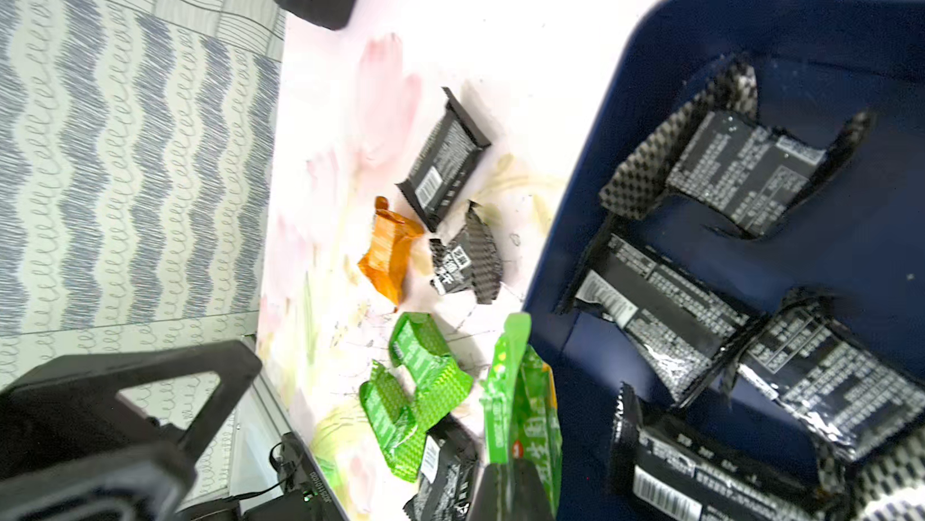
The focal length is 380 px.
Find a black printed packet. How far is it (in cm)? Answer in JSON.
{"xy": [437, 511], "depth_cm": 25.8}
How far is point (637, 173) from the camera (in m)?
0.149
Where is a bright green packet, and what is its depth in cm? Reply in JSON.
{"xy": [418, 345], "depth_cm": 27.2}
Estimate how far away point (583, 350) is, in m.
0.201
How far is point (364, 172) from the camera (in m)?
0.350
